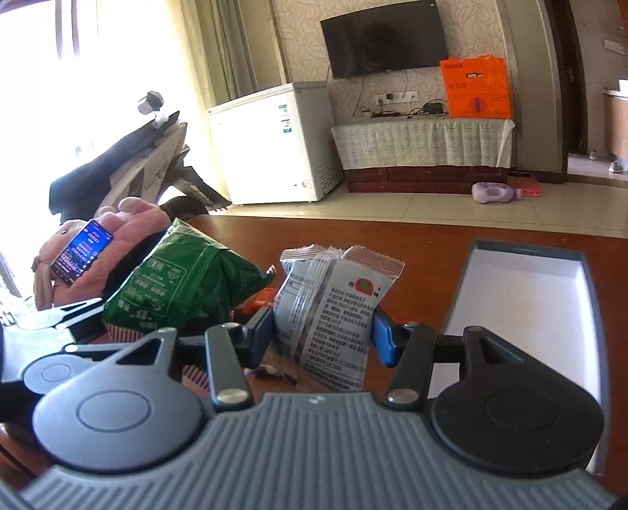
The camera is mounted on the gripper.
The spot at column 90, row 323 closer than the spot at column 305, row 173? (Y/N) Y
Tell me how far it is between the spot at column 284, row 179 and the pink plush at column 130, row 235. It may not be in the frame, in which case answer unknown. 1.61 m
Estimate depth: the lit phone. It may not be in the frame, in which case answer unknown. 0.46 m
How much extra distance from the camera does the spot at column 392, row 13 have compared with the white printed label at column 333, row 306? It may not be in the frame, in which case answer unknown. 1.46 m
